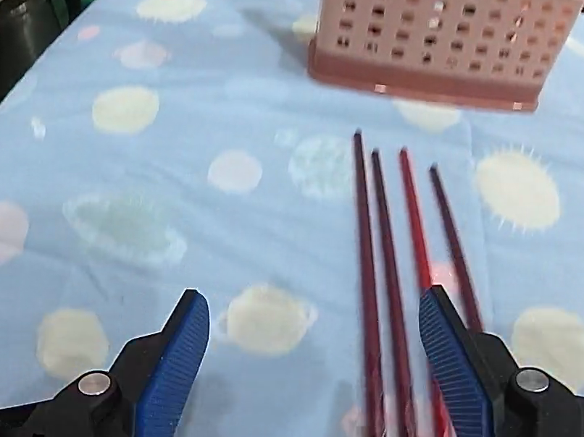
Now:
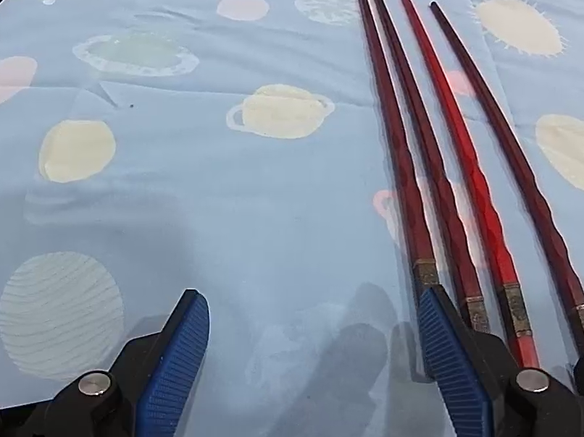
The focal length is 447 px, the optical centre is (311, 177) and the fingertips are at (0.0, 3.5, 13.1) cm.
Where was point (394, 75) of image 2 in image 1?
[379, 272]
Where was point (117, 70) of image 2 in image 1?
[106, 246]
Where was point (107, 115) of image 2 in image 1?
[97, 306]
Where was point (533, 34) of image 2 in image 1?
[532, 201]
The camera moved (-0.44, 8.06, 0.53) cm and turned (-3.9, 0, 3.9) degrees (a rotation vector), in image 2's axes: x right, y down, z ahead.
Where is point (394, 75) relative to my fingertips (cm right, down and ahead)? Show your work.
Match in image 1: (379, 272)
Lens distortion: small
With the camera's turn undone = (379, 272) rotated by (3.9, 0, -3.9) degrees = (383, 236)
Disparity in y = 236 − 75 = 161 px
Pixels from centre = 236 − 177 = 59 px
Depth = (focal length × move down − pixels from centre × move ahead) ÷ disparity = (447 × 8.06 − 59 × 0.53) ÷ 161 = (3602.82 − 31.27) ÷ 161 = 3571.55 ÷ 161 = 22.2 cm
Right of the camera ≈ 4.3 cm
Down from the camera ≈ -5.2 cm
Offset = (right, down, depth) − fingertips = (4.3, -5.2, 22.2) − (0.0, 3.5, 13.1) = (4.3, -8.7, 9.1) cm
If I closed now, would that point be between the fingertips? no
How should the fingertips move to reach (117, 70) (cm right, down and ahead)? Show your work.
Match in image 1: (106, 246)
Lens distortion: too large to triangulate
Depth ≈ 20.0 cm
Right of the camera ≈ -9.5 cm
Down from the camera ≈ -5.3 cm
Offset = (right, down, depth) − fingertips = (-9.5, -5.3, 20.0) − (0.0, 3.5, 13.1) = (-9.5, -8.8, 6.9) cm
If I closed now, would that point be between the fingertips? no
